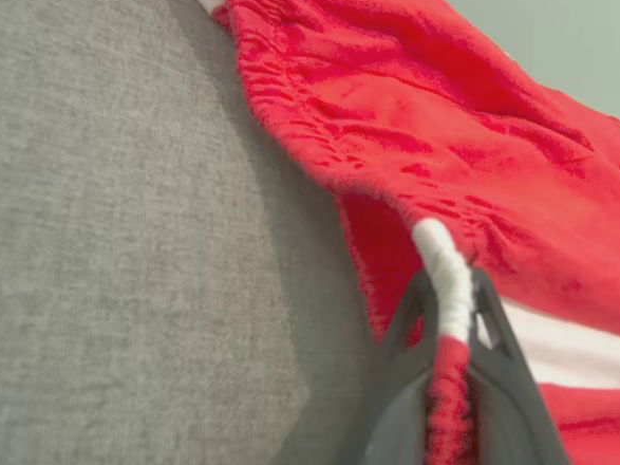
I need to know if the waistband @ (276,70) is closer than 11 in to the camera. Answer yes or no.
yes
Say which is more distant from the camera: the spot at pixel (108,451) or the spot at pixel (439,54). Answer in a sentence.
Depth comparison of the spot at pixel (108,451) and the spot at pixel (439,54): the farther is the spot at pixel (439,54).
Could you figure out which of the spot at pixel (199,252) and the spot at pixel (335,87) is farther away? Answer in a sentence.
Looking at the spot at pixel (199,252) and the spot at pixel (335,87), the one further back is the spot at pixel (335,87).
